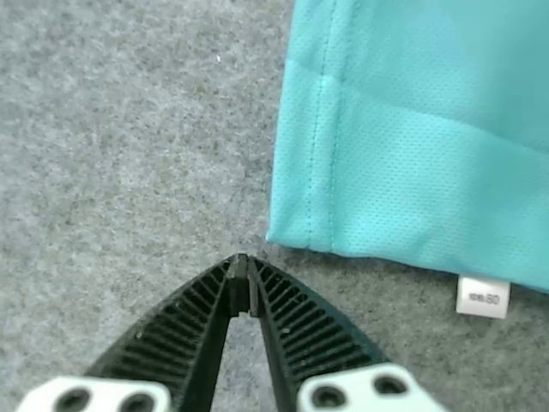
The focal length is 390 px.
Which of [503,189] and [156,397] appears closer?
[156,397]

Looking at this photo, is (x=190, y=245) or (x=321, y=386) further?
(x=190, y=245)

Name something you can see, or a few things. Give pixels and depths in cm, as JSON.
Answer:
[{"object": "small white label", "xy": [478, 299], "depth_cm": 12.0}]

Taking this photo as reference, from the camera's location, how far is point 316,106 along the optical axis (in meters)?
0.116

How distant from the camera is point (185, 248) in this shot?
0.135 m

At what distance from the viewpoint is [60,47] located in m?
0.135

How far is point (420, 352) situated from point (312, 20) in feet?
0.362

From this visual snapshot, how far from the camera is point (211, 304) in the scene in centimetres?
10.6

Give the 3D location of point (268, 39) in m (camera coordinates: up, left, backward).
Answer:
(0.053, -0.001, -0.128)

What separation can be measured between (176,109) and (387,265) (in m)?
0.087

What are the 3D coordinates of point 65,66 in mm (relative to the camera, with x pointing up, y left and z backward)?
(47, 69, -135)

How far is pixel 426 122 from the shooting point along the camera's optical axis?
0.379ft

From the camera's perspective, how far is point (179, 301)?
0.101m

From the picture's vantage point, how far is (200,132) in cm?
13.2

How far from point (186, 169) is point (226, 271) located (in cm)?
3.9

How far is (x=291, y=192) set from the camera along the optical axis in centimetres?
11.8

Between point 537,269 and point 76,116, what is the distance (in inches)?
6.07

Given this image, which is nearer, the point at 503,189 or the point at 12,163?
the point at 503,189
